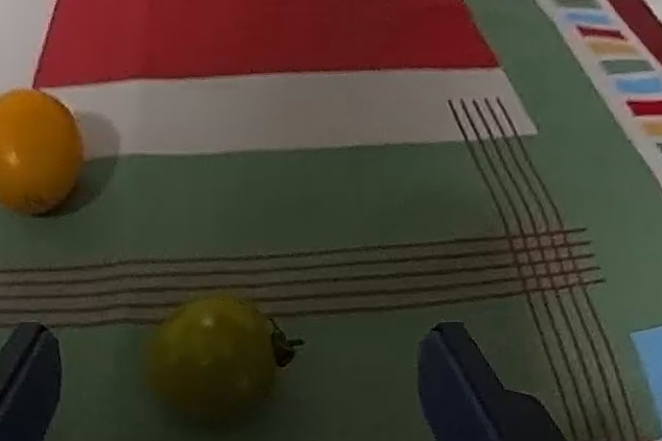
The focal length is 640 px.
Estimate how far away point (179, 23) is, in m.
0.249
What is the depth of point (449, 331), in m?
0.099
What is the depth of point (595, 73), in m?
0.229
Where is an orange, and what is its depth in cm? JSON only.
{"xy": [29, 151], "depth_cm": 16.7}
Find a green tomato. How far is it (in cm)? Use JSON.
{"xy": [215, 359], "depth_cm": 12.8}
